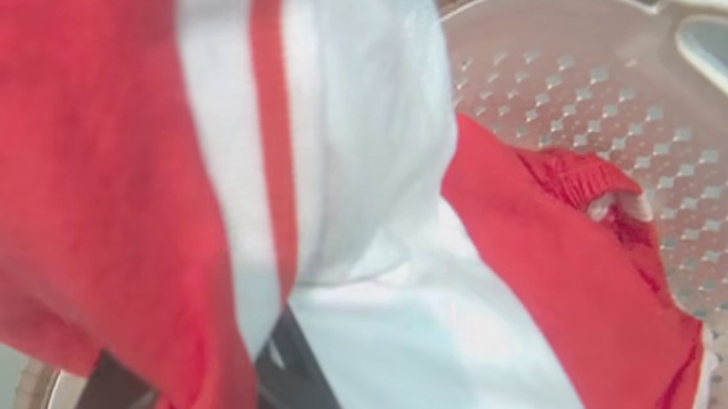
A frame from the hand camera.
<question>Estimate depth: the point at [525, 80].
1: 129 millimeters
2: 257 millimeters
3: 182 millimeters</question>
<answer>2</answer>
<question>Guess how far the point at [675, 83] is from the lens.
1: 135 millimeters
2: 599 millimeters
3: 222 millimeters
4: 364 millimeters</question>
<answer>3</answer>
<question>I want to know how far the point at [666, 176] is from the camera.
1: 1566 millimeters
2: 249 millimeters
3: 459 millimeters
4: 848 millimeters</question>
<answer>2</answer>
<question>Give an estimate of the distance between the point at [518, 3] and the point at [666, 176].
1: 84 millimeters
2: 60 millimeters
3: 42 millimeters</question>
<answer>1</answer>
<question>i need the depth for the point at [518, 3]
1: 120 millimeters
2: 229 millimeters</question>
<answer>2</answer>
<question>dist the point at [525, 80] to the point at [675, 83]?
1: 52 millimeters
2: 106 millimeters</question>
<answer>1</answer>
